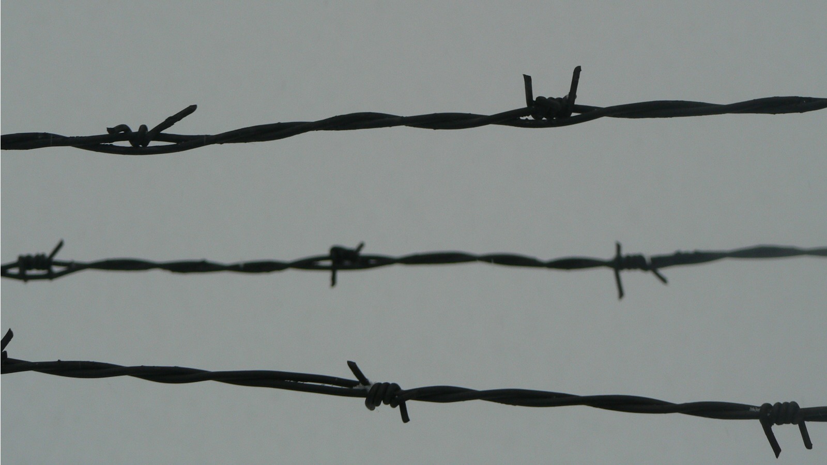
How long is the wrapped wire knot located at <146, 132> please?
A: 1.6cm
B: 2.8cm
C: 1.0cm
B: 2.8cm
